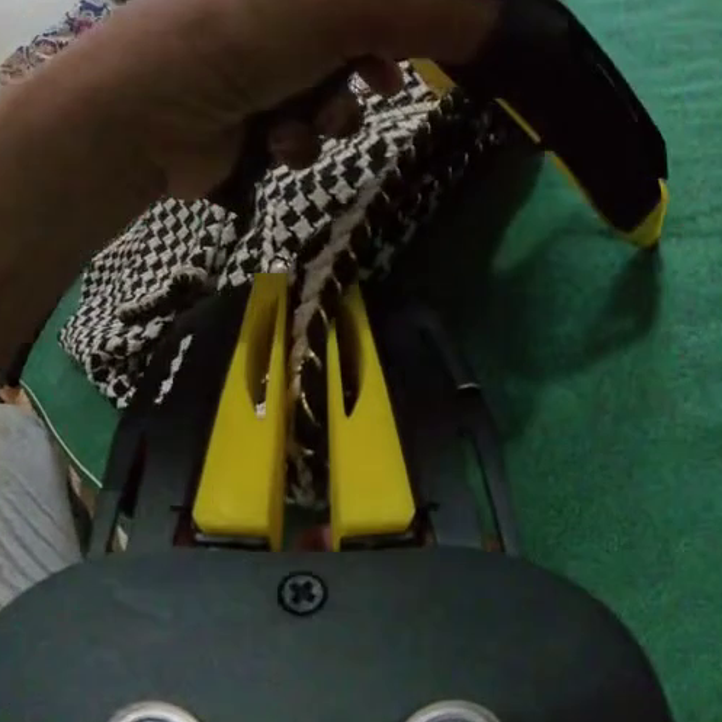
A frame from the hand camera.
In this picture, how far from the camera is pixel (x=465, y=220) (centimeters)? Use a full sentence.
Along the camera's viewing axis, pixel (x=465, y=220) is 23.6 centimeters out.
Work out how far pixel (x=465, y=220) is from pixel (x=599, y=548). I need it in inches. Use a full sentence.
The vector from pixel (x=465, y=220) to pixel (x=599, y=548) has a length of 7.5 inches.
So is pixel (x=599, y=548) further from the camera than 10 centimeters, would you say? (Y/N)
Y
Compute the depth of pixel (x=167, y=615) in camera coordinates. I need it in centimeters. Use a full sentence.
Relative to the camera, pixel (x=167, y=615) sits at a depth of 4.6 centimeters.
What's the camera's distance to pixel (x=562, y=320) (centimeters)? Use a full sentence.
The estimated depth of pixel (x=562, y=320) from the camera is 18.6 centimeters.
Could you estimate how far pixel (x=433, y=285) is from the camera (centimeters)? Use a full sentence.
Along the camera's viewing axis, pixel (x=433, y=285) is 23.6 centimeters out.
